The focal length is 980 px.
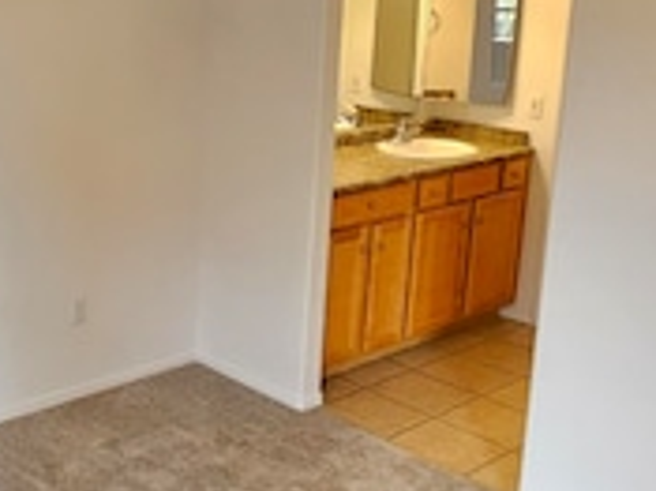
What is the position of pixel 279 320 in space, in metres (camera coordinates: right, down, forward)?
(-0.22, 0.30, 4.07)

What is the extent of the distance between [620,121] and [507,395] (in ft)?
5.61

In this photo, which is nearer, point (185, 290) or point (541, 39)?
point (185, 290)

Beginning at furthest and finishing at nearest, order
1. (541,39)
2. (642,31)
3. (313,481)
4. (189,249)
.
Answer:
(541,39)
(189,249)
(313,481)
(642,31)

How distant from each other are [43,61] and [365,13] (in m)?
2.18

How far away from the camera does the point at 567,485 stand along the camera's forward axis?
3.42 metres

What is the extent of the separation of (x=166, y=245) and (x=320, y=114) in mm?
886

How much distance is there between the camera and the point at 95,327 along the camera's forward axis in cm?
393

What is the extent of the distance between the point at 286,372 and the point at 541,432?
1.05 meters

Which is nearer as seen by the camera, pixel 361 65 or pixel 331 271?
pixel 331 271

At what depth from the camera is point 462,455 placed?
391cm

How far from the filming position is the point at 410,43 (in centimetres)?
505

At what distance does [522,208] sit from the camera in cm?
530

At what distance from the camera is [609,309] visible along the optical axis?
3.23m

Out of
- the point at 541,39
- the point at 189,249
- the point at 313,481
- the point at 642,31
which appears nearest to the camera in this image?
the point at 642,31

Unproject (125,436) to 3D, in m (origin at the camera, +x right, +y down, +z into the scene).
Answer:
(-0.77, 0.72, 3.67)

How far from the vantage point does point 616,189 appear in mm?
3143

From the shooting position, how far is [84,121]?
11.9ft

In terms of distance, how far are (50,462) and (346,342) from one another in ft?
4.82

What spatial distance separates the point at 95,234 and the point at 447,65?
216 centimetres

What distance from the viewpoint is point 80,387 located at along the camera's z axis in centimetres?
393

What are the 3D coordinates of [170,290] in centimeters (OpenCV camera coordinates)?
(-69, 20, 421)

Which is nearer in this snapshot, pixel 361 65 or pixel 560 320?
pixel 560 320
